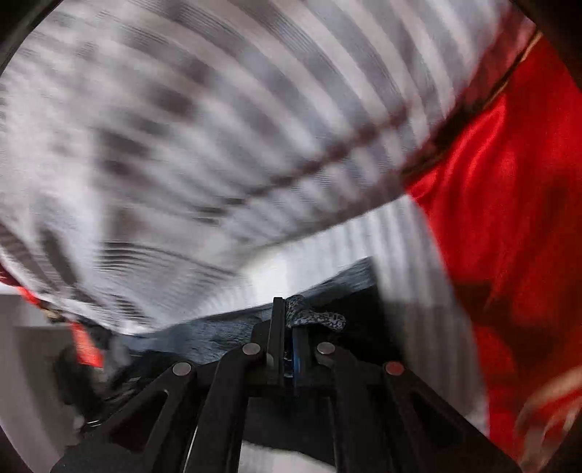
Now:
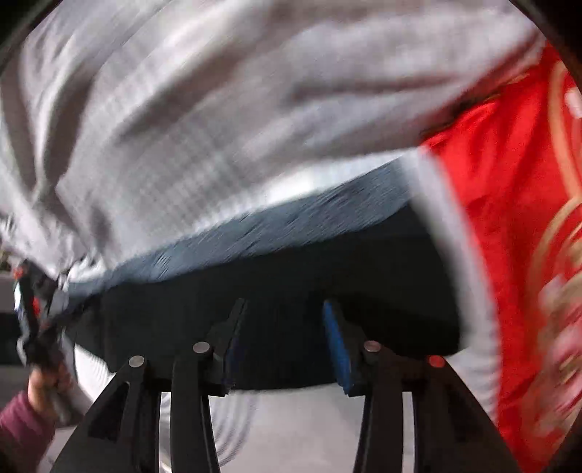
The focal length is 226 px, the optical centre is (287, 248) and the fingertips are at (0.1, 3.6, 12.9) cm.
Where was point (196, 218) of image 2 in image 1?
[198, 303]
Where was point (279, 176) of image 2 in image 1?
[254, 265]
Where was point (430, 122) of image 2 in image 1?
[413, 161]
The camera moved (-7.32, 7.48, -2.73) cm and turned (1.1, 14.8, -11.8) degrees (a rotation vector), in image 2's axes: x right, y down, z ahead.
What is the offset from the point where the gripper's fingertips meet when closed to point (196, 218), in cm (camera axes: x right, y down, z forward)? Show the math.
In image 1: (198, 303)
Lens distortion: small
Corrected for the turn = (198, 303) rotated by (-1.1, -14.8, 11.8) degrees = (108, 288)
Parallax in x = 108 − 196 = -88 px
Pixels from centre = 108 − 287 = -179 px
Depth = (focal length × move right − pixels from centre × move ahead) / parallax = (226 × (-7.32) − (-179) × (-2.73)) / (-88) = (-1654.32 − 488.67) / (-88) = -2142.99 / (-88) = 24.4 cm
Right of the camera ≈ -10.5 cm
Down from the camera ≈ -3.5 cm
Offset = (right, down, depth) − fingertips = (-10.5, -3.5, 24.4) − (0.1, 3.6, 12.9) = (-10.6, -7.1, 11.5) cm
Between the fingers? no
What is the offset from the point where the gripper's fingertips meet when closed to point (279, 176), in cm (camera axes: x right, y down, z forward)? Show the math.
In image 1: (254, 265)
Lens distortion: small
Corrected for the turn = (254, 265) rotated by (-1.1, -14.8, 11.8) degrees = (187, 257)
Parallax in x = 187 − 279 = -92 px
Pixels from centre = 187 − 287 = -100 px
Depth = (focal length × move right − pixels from centre × move ahead) / parallax = (226 × (-7.32) − (-100) × (-2.73)) / (-92) = (-1654.32 − 273) / (-92) = -1927.32 / (-92) = 20.9 cm
Right of the camera ≈ -0.7 cm
Down from the camera ≈ -6.9 cm
Offset = (right, down, depth) − fingertips = (-0.7, -6.9, 20.9) − (0.1, 3.6, 12.9) = (-0.8, -10.5, 8.0) cm
Between the fingers? no
